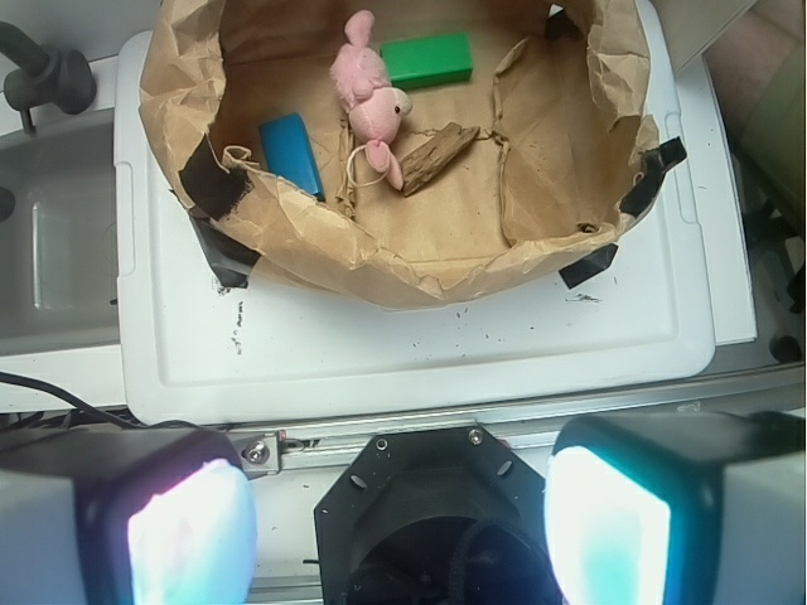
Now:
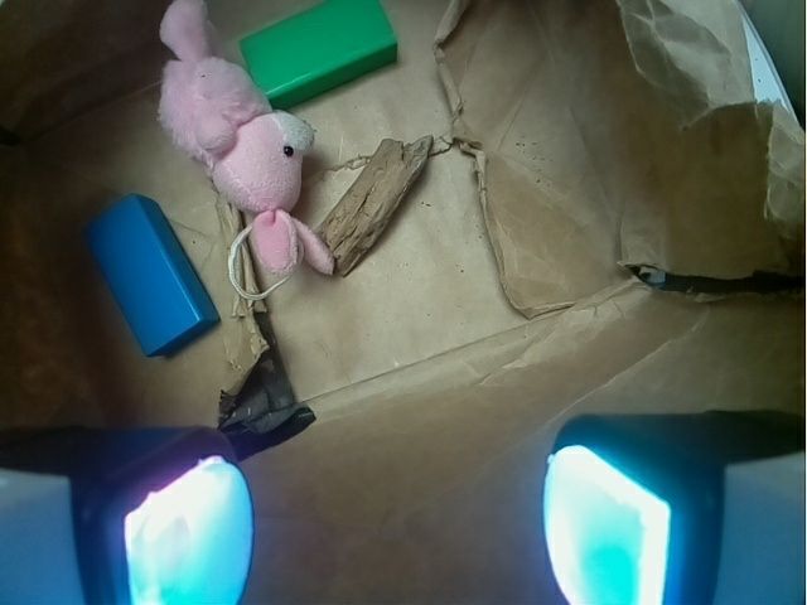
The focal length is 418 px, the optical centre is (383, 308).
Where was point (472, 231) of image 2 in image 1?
[490, 189]
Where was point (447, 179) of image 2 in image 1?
[482, 156]
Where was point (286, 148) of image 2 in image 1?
[396, 107]
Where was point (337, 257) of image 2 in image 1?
[405, 181]
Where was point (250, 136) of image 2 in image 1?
[379, 95]
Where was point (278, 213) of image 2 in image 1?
[381, 143]
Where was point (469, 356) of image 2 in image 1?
[470, 263]
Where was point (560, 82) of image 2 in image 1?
[565, 115]
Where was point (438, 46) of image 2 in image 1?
[496, 75]
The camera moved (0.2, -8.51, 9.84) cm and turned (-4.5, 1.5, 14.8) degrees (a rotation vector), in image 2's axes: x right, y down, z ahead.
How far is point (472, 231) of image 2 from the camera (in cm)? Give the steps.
Match in image 1: (490, 189)
Lens distortion: small
Without the rotation = (490, 189) rotated by (4.5, -1.5, -14.8) degrees = (442, 131)
Parallax in y = 131 − 231 = -100 px
Pixels from centre = 131 − 308 = -177 px
Depth = (focal length × move down − pixels from centre × move ahead) ÷ parallax = (418 × (-8.51) − (-177) × 9.84) ÷ (-100) = (-3557.18 − (-1741.68)) ÷ (-100) = -1815.5 ÷ (-100) = 18.2 cm
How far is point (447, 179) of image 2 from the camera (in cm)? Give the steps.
Match in image 1: (482, 156)
Lens distortion: small
Without the rotation = (482, 156) rotated by (4.5, -1.5, -14.8) degrees = (426, 99)
Parallax in y = 99 − 179 = -80 px
Pixels from centre = 99 − 308 = -209 px
Depth = (focal length × move down − pixels from centre × move ahead) ÷ parallax = (418 × (-8.51) − (-209) × 9.84) ÷ (-80) = (-3557.18 − (-2056.56)) ÷ (-80) = -1500.62 ÷ (-80) = 18.8 cm
